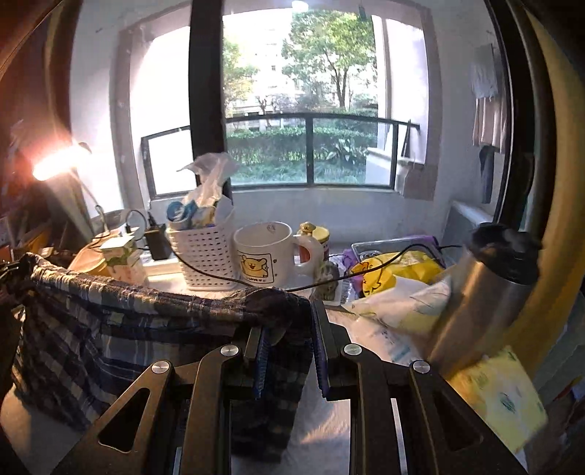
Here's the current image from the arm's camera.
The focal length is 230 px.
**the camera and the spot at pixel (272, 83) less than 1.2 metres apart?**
no

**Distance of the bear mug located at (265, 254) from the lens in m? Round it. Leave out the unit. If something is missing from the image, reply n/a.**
0.33

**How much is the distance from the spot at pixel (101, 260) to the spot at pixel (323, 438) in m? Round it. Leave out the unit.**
0.45

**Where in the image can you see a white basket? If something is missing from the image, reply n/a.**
(205, 256)

